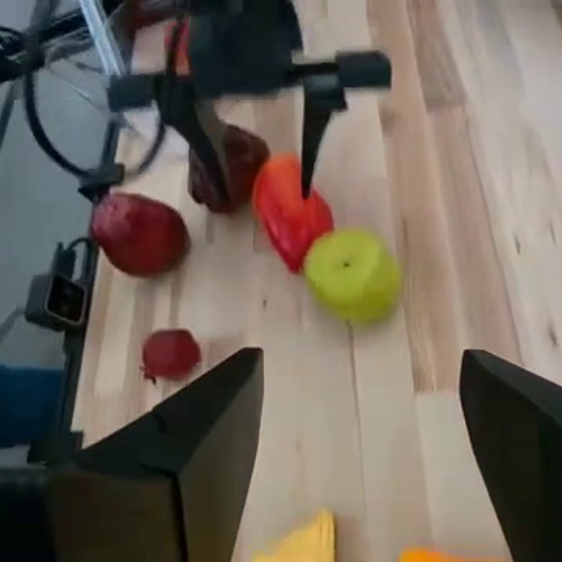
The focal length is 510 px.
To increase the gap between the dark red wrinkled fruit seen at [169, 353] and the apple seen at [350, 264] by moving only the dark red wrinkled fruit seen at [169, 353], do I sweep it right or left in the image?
left

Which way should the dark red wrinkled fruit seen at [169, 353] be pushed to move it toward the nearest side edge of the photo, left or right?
left

